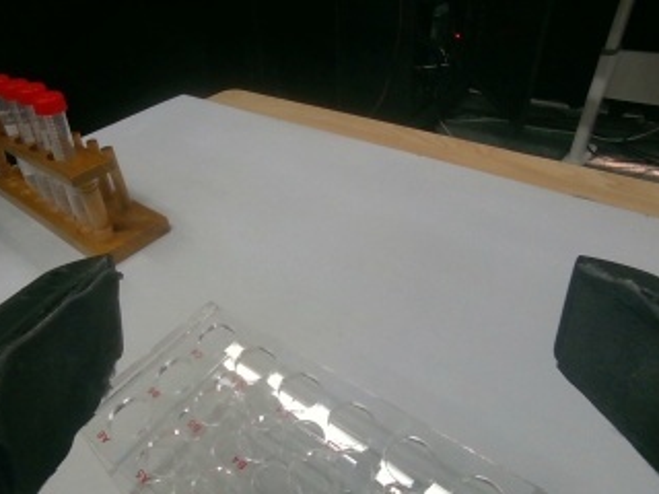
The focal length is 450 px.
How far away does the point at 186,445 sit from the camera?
0.526 feet

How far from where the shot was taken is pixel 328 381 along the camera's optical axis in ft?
0.602

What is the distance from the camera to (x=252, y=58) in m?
1.656

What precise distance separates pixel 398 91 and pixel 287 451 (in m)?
1.639

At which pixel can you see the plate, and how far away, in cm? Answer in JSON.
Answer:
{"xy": [268, 412], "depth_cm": 17.1}

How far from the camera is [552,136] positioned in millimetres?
1884

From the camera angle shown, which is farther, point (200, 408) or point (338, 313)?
point (338, 313)

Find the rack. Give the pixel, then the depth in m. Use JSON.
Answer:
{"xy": [77, 213], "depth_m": 0.354}

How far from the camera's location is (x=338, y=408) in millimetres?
174

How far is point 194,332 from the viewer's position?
20.1 centimetres

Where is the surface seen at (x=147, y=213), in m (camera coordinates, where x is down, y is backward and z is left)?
(-0.030, -0.387, 0.163)

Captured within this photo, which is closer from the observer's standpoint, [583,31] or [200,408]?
[200,408]

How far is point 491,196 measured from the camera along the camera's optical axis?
0.410m

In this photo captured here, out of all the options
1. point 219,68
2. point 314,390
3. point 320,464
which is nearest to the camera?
point 320,464

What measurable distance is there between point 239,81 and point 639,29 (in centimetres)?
141.2

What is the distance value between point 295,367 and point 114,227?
0.255 meters

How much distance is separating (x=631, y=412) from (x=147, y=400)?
0.525 feet

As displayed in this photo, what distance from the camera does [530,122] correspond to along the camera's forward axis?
1.994m

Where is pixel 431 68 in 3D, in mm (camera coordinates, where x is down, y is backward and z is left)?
(-705, -1805, -399)
